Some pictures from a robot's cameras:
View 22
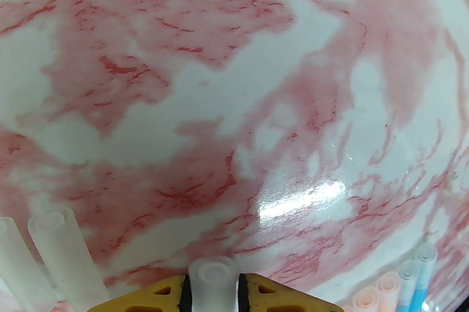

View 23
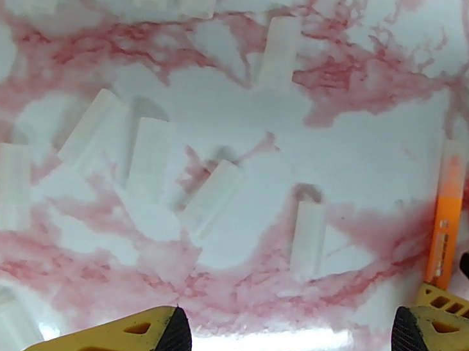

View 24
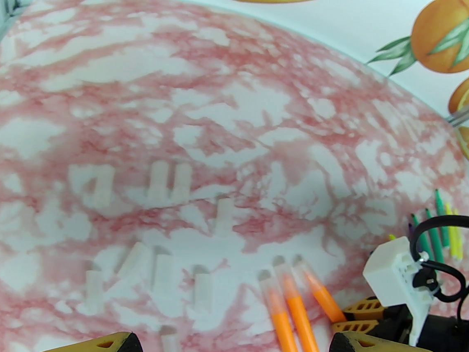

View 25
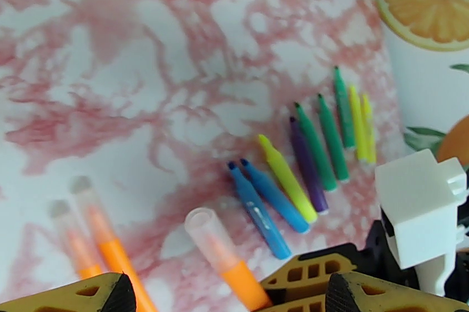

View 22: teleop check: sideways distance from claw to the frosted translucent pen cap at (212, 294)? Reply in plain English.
Centering the tool tip on the frosted translucent pen cap at (212, 294) calls for a sideways translation of 0.5 cm right.
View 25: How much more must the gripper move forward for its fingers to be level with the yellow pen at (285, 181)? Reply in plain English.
The gripper's remaining advance to be level with the yellow pen at (285, 181) is 23.5 cm.
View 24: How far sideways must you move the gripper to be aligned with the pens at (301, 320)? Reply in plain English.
Measured left/right from the fingertips, the pens at (301, 320) sits 7.7 cm right.
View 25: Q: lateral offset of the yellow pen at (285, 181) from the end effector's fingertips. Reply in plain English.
Lining my fingers up with the yellow pen at (285, 181) takes a sideways move of 7.3 cm right.
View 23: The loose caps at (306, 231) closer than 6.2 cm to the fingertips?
No
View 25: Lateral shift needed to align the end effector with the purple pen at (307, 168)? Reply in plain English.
The left-right offset of the purple pen at (307, 168) with respect to the end effector is 10.4 cm right.
